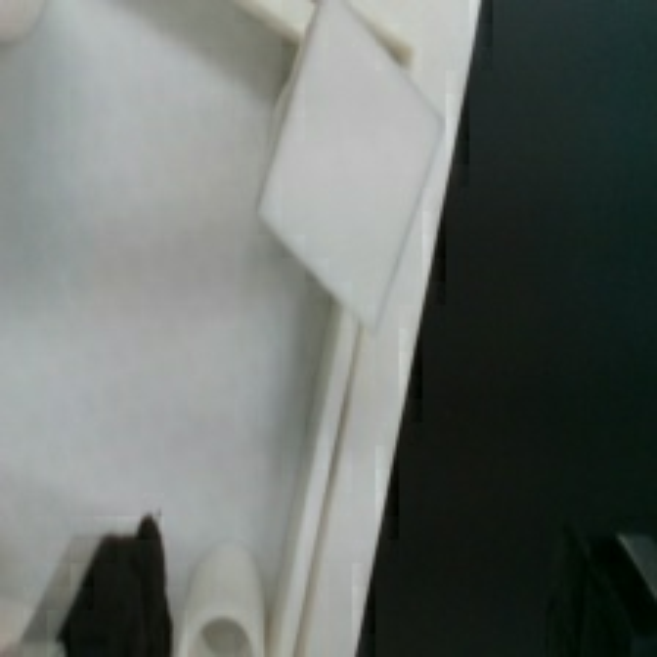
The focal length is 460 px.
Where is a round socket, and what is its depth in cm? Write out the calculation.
Pixel: (221, 602)
Edges: (186, 601), (262, 601)
Apparent span = 262 - 186 = 76 px
Physical span ≈ 3.0 cm
Depth = focal length · physical span / apparent span = 460 · 3.0 / 76 = 18.2 cm
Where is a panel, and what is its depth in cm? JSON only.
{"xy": [148, 353], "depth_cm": 18.6}
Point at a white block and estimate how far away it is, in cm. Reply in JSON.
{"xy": [353, 177], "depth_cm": 10.0}
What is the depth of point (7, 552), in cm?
18.6
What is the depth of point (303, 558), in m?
0.176
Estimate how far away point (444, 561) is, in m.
0.219
